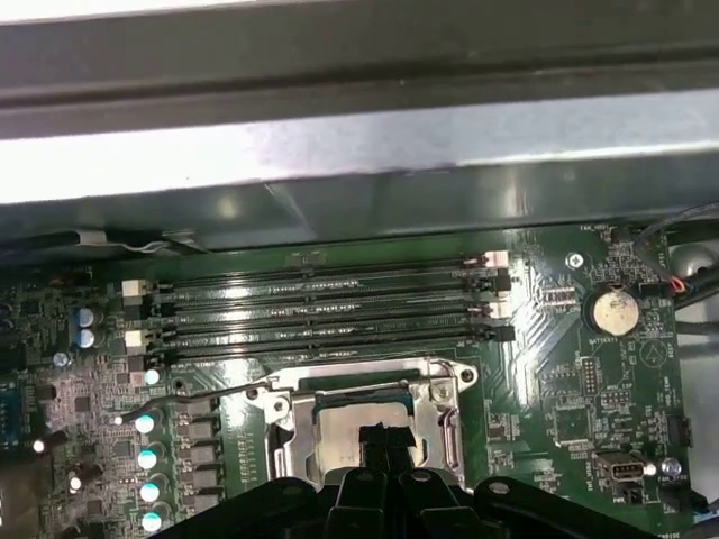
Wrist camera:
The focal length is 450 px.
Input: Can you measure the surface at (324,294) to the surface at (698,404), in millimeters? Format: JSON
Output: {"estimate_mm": 187}
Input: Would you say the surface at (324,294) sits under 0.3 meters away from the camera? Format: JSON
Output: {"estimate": true}
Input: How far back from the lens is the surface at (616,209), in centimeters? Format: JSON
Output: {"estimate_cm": 16.9}
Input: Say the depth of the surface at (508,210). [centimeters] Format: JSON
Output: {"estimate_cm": 15.7}
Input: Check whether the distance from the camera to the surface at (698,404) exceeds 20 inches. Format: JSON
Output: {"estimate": false}
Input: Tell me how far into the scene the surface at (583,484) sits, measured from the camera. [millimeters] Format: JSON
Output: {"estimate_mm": 196}
